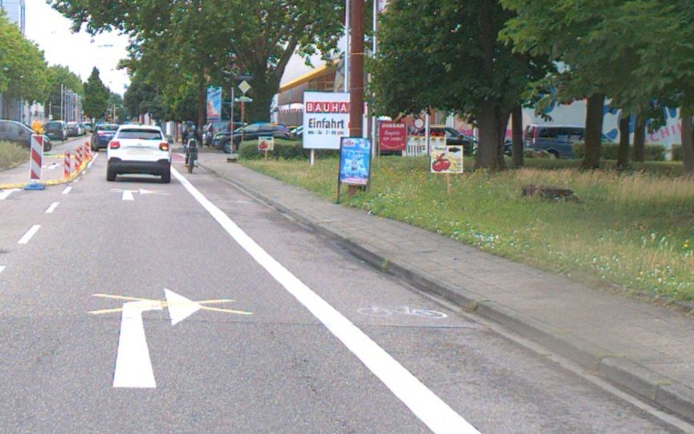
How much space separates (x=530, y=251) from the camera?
15.8 m

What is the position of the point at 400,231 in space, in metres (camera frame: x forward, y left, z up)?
(19.74, -0.79, -0.21)

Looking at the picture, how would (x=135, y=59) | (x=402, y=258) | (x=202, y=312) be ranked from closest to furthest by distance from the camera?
(x=202, y=312), (x=402, y=258), (x=135, y=59)

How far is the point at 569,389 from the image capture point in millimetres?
8497

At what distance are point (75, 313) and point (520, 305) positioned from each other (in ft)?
13.0

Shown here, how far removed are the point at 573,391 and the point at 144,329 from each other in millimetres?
3476

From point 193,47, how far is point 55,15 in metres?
10.5

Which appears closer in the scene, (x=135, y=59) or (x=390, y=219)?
(x=390, y=219)

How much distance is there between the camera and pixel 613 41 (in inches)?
779

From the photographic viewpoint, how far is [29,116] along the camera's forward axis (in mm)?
30546

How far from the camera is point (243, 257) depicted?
16.7 m

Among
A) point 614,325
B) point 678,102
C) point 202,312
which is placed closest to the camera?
point 614,325

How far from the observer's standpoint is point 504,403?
312 inches

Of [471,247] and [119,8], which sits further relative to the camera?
[119,8]

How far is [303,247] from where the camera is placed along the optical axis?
18.5 metres

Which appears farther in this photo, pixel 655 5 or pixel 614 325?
pixel 655 5

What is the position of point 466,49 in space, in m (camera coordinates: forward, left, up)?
(45.05, -4.09, 5.50)

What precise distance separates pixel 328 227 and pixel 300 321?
10616 mm

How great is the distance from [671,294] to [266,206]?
16688 mm

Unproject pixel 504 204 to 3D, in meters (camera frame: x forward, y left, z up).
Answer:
(25.23, -2.97, 0.23)

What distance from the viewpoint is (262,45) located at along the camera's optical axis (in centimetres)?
7616

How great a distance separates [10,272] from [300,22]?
193 feet

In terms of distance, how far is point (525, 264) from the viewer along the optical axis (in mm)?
14959
